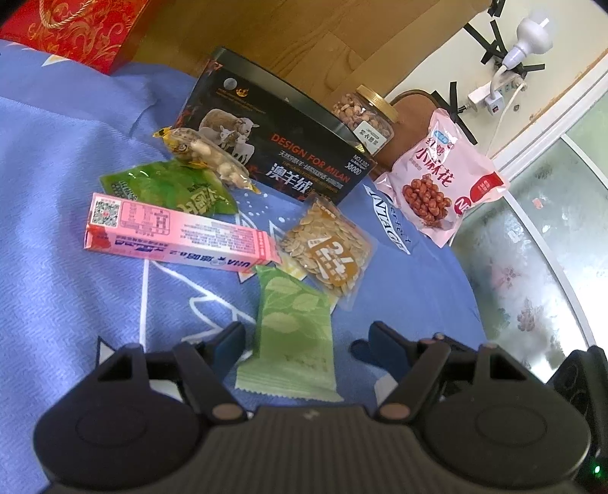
[request] camera to the dark green packet seen at column 171, row 187 distance pls
I need it in inches. No need to be exact. Digits only.
[reply] 7
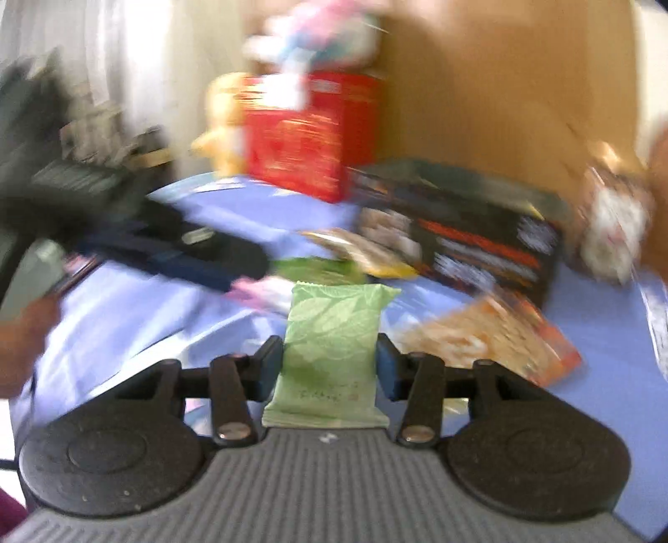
[request] camera to the spot at column 148, row 289 distance pls
I need it in inches. No need to be exact. Digits only.
[reply] 10
